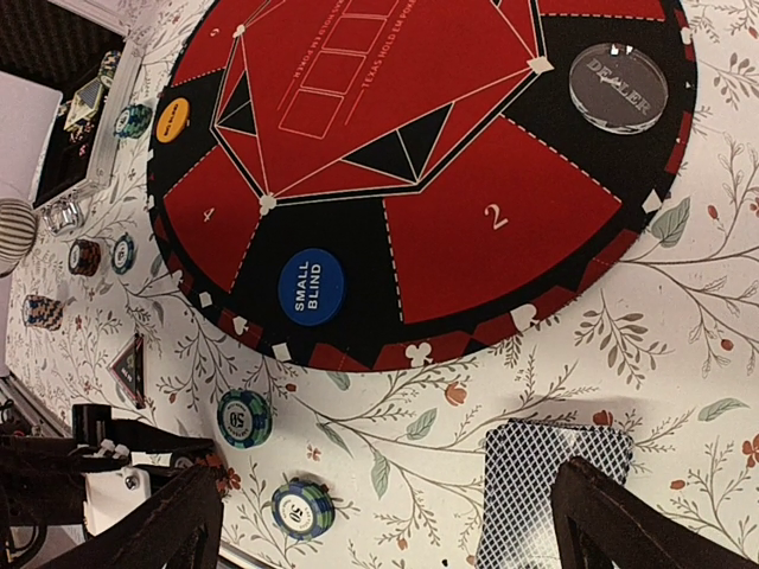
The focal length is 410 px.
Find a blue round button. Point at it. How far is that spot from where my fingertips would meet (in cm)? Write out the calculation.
Where the fingertips would meet: at (387, 489), depth: about 9.3 cm
Blue round button: at (312, 279), depth: about 24.7 cm
Forward = object depth - fingertip depth = 24.7 - 9.3 = 15.4 cm
Right of the fingertips: about -4.4 cm
Down from the fingertips: about -5.5 cm
Total distance = sqrt(forward^2 + right^2 + down^2) = sqrt(15.4^2 + (-4.4)^2 + (-5.5)^2) = 16.9 cm
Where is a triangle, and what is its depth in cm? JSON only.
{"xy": [420, 135], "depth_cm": 23.6}
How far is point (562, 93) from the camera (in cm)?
20.5
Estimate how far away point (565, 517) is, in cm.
8.8
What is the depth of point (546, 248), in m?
0.199
